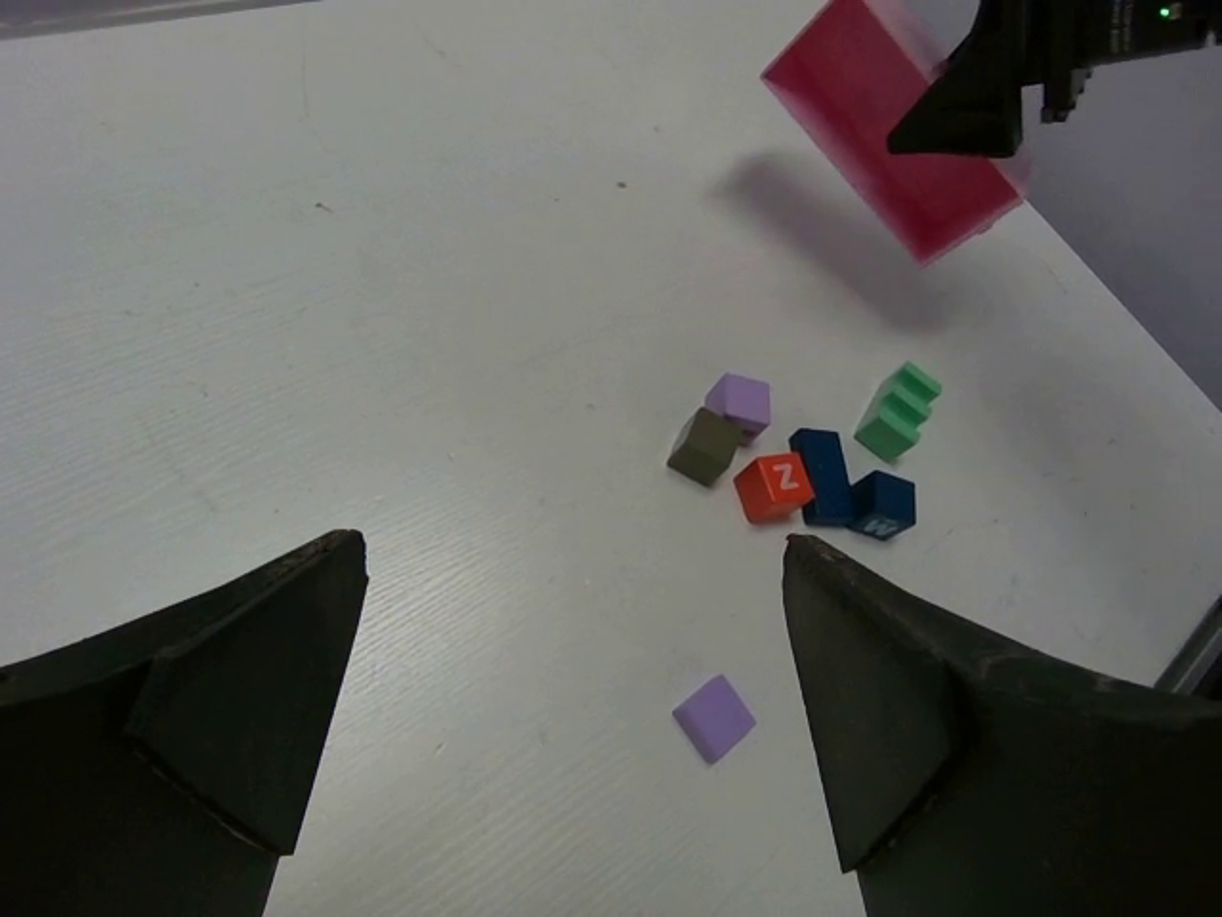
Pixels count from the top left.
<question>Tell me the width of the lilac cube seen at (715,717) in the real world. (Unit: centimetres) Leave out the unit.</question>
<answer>3.1</answer>
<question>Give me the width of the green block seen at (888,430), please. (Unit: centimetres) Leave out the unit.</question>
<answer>3.3</answer>
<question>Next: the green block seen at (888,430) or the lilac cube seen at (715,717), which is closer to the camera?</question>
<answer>lilac cube</answer>
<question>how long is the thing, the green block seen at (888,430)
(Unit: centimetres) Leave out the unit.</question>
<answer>6.4</answer>
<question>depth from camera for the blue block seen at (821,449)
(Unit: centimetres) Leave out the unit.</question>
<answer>46.6</answer>
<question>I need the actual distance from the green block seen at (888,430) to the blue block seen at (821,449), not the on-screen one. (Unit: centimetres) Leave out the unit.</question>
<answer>5.0</answer>
